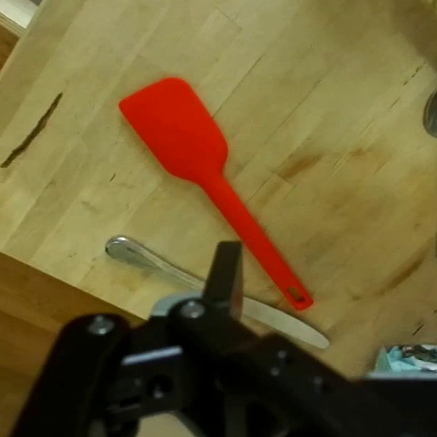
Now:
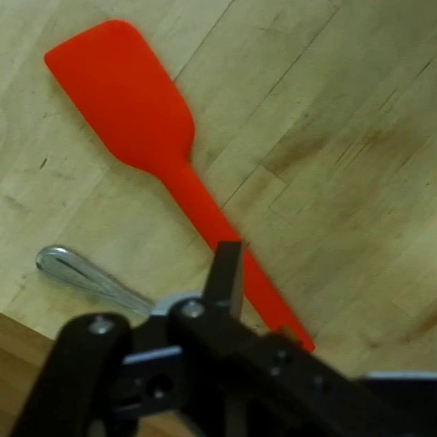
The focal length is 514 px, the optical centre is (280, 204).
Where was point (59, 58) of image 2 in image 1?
[129, 105]
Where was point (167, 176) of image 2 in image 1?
[207, 184]
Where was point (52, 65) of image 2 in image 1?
[124, 109]
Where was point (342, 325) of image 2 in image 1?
[333, 284]
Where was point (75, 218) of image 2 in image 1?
[135, 215]
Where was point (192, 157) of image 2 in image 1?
[225, 169]
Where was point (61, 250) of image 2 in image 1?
[124, 239]
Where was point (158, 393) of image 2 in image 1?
on the gripper
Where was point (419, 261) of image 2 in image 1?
[389, 237]
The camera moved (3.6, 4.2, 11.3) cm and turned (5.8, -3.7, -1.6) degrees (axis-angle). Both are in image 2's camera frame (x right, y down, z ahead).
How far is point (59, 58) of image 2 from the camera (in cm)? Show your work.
Same point in image 1: (129, 105)
Lens distortion: small
Without the rotation = (129, 105) rotated by (-5.8, 3.7, 1.6) degrees = (168, 156)
Shift in x = 168 − 59 = 109 px
Pixels from centre = 168 − 280 = -112 px
Depth = (focal length × move right − pixels from centre × move ahead) ÷ shift = (514 × 3.6 − (-112) × 11.3) ÷ 109 = (1850.4 − (-1265.6)) ÷ 109 = 3116 ÷ 109 = 28.6 cm
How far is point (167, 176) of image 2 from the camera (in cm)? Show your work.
Same point in image 1: (207, 184)
Lens distortion: small
Without the rotation = (207, 184) rotated by (-5.8, 3.7, 1.6) degrees = (240, 234)
Shift in x = 240 − 167 = 73 px
Pixels from centre = 240 − 280 = -40 px
Depth = (focal length × move right − pixels from centre × move ahead) ÷ shift = (514 × 3.6 − (-40) × 11.3) ÷ 73 = (1850.4 − (-452)) ÷ 73 = 2302.4 ÷ 73 = 31.5 cm
